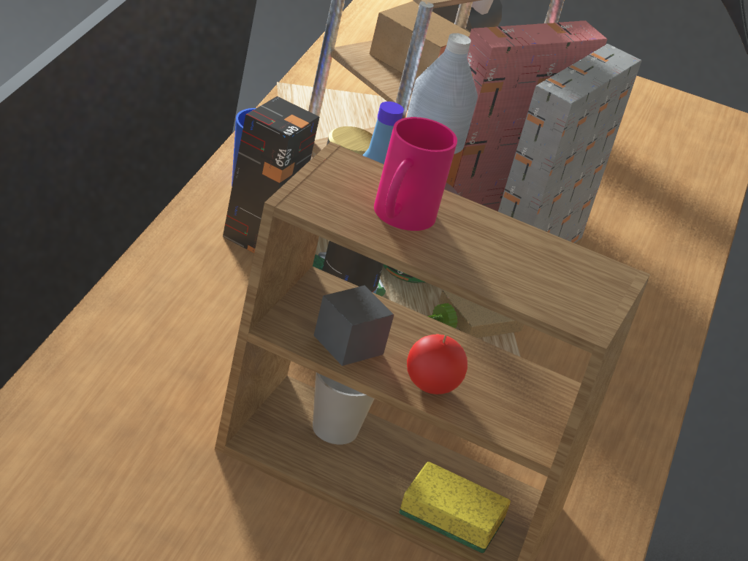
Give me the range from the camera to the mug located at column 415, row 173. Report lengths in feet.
Roughly 5.5ft from the viewpoint.
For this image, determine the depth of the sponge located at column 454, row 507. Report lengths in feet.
The camera is 6.0ft from the sponge located at column 454, row 507.
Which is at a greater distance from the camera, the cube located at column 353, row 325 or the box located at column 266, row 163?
It's the box.
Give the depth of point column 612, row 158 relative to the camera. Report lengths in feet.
I'd estimate 8.8ft.
